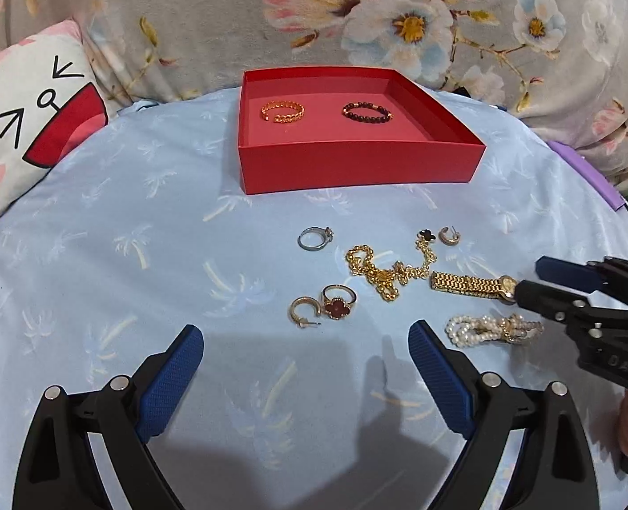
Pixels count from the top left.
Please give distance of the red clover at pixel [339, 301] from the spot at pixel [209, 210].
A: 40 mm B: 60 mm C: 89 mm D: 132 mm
D
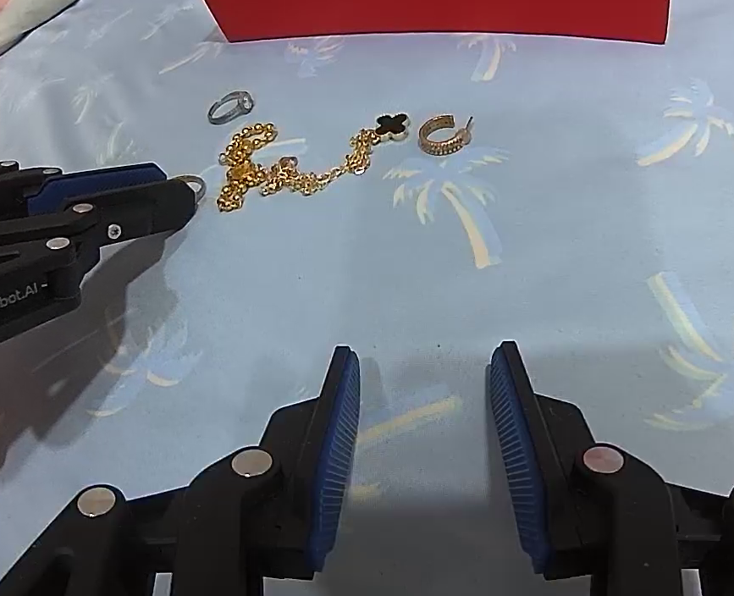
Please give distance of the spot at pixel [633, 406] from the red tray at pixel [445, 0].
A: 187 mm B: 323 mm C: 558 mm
A
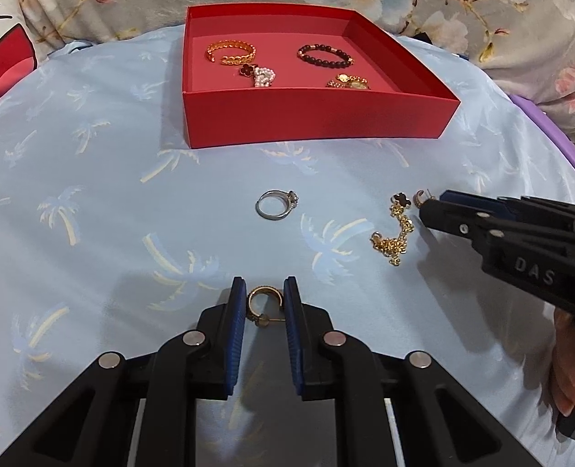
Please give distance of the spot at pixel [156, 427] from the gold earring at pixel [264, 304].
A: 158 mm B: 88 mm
B
